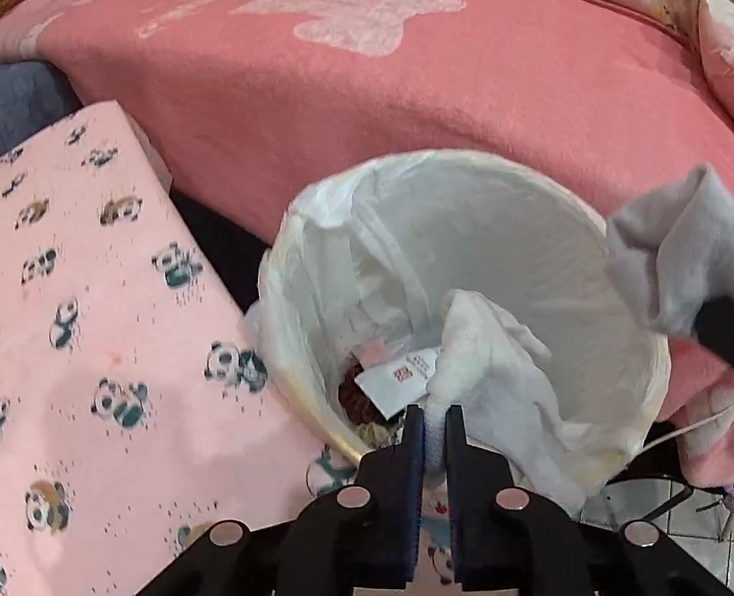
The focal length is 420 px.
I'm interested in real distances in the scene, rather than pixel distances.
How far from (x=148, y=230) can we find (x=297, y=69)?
18.4cm

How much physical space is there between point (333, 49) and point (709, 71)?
52.8cm

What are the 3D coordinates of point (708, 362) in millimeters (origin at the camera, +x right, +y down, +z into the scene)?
(336, 64, 307)

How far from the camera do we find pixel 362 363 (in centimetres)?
42.1

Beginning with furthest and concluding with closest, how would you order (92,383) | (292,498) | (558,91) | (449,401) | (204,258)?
(558,91), (204,258), (92,383), (292,498), (449,401)

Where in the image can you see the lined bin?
(598, 247)

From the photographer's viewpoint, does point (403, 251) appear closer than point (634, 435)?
No

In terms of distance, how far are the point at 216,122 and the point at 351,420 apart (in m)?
0.334

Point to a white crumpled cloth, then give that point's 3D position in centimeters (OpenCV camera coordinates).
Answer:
(483,342), at (4.3, 1.6, 14.8)

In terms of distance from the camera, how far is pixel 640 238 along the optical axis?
10.1 cm

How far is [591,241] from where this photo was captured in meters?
0.269

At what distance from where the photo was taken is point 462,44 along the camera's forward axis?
1.171ft

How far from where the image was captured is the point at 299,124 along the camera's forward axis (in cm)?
35.0

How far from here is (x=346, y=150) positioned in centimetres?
34.9

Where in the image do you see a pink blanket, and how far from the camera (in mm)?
(429, 93), 298 mm

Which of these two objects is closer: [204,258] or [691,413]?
[204,258]

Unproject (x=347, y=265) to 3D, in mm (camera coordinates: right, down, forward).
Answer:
(-14, -23, 297)

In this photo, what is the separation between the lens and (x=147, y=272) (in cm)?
22.8

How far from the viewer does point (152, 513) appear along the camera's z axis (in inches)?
6.13

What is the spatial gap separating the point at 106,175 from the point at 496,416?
32.4 cm

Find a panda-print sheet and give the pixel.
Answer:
(24, 356)
